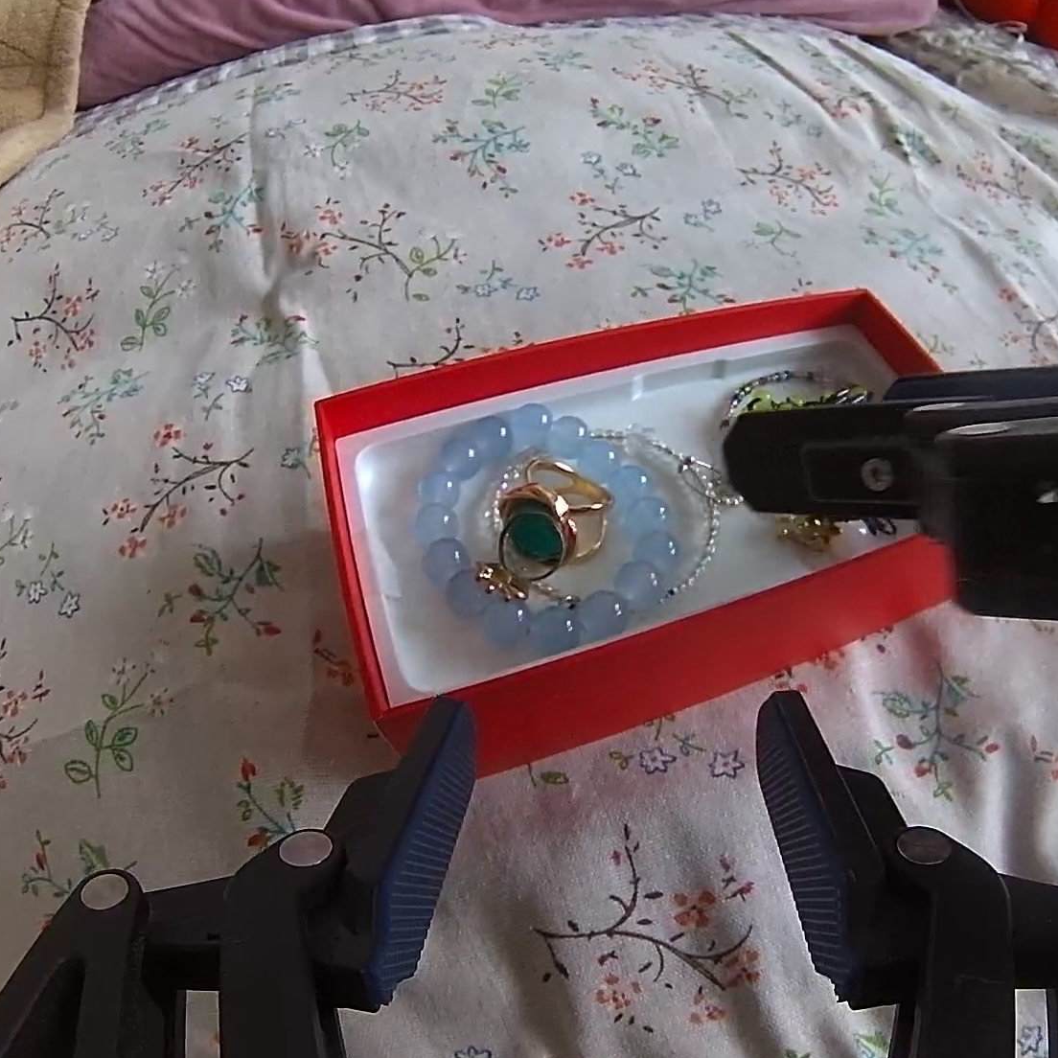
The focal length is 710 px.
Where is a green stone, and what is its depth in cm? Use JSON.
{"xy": [534, 528], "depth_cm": 16.4}
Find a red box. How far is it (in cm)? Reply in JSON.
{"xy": [539, 710], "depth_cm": 15.2}
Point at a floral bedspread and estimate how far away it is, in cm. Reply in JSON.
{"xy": [103, 628], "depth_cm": 17.8}
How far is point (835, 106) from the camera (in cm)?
36.7
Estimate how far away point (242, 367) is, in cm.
24.4
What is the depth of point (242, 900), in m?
0.06
